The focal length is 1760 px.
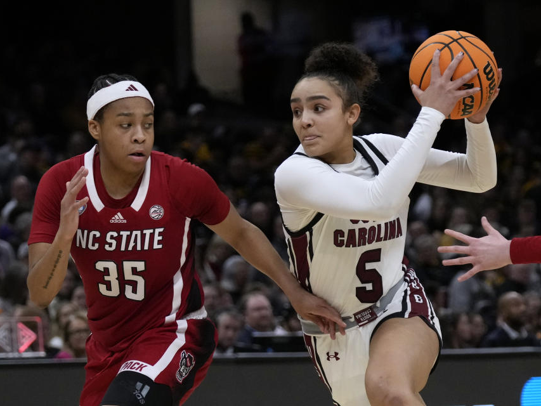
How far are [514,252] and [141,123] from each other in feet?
5.79

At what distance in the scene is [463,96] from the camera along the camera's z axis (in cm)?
753

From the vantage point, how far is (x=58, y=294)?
16.4 meters

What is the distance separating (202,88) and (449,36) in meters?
25.2

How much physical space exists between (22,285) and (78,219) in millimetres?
8740

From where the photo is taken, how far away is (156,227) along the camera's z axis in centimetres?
800

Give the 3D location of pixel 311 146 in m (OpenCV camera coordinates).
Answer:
(0.18, -0.25, 7.87)

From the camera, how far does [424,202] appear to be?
75.9 feet

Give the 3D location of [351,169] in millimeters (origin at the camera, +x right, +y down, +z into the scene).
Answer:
(375, -154, 8125)

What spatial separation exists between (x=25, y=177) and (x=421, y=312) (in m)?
13.4

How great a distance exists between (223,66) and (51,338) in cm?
2191

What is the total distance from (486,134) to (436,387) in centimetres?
298

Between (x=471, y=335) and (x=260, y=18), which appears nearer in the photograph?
(x=471, y=335)

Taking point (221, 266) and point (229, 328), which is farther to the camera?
point (221, 266)

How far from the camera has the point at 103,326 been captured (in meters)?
8.10

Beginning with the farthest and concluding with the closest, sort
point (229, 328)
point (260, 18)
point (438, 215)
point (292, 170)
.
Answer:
1. point (260, 18)
2. point (438, 215)
3. point (229, 328)
4. point (292, 170)

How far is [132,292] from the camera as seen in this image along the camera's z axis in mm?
7981

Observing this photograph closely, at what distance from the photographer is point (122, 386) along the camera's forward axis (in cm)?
743

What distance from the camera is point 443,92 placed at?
24.5 ft

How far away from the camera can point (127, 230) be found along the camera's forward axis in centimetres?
791

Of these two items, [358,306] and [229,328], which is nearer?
[358,306]

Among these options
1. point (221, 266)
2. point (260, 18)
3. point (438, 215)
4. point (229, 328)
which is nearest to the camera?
point (229, 328)

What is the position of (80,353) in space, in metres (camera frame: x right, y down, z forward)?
(-1.42, 1.13, 13.13)
